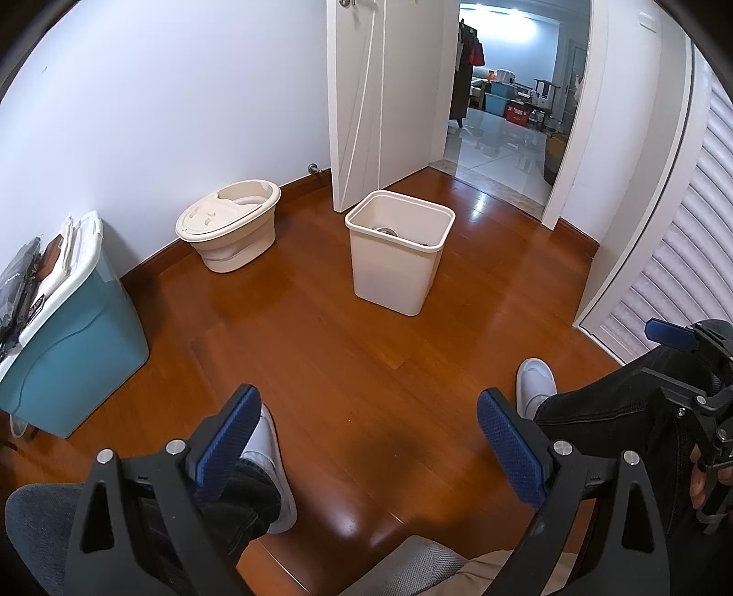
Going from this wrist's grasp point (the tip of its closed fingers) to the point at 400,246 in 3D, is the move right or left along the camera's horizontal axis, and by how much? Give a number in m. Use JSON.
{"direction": "right", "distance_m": 0.072}

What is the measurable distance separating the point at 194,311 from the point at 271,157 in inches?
26.56

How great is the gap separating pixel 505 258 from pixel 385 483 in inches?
32.46

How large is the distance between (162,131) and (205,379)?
755 millimetres

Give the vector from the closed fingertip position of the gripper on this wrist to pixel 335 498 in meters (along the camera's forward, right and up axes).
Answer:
(0.321, -0.055, -0.324)

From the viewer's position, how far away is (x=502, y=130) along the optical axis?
251.9 cm

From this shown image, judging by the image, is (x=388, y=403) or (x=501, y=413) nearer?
(x=501, y=413)

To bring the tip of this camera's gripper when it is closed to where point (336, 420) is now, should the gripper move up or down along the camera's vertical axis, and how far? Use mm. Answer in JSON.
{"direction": "down", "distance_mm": 195}

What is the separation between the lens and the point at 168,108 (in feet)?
1.774

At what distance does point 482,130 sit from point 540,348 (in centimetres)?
264.4

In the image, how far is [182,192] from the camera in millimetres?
767

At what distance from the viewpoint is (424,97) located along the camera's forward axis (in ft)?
3.549

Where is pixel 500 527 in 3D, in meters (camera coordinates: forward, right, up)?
(0.396, 0.275, -0.441)

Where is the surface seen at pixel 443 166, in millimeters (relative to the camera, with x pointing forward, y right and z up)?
(1456, 460, 826)

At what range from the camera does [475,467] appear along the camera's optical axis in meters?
0.488

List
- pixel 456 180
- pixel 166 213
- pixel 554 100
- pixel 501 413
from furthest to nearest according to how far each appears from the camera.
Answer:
pixel 554 100, pixel 456 180, pixel 166 213, pixel 501 413

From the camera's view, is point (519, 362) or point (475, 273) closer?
point (519, 362)

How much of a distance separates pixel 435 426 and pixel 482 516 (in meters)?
0.229

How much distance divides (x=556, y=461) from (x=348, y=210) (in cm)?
111.6

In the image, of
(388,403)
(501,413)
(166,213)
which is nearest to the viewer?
(501,413)

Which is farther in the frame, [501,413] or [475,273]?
[475,273]

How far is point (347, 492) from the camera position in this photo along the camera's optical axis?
462 millimetres

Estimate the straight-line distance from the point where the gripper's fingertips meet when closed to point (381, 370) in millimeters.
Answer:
518

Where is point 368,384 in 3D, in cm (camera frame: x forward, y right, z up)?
(61.3, 0.8, -16.7)

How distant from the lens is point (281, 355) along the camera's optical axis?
652mm

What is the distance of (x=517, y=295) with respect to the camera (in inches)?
31.52

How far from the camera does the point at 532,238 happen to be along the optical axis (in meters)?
1.021
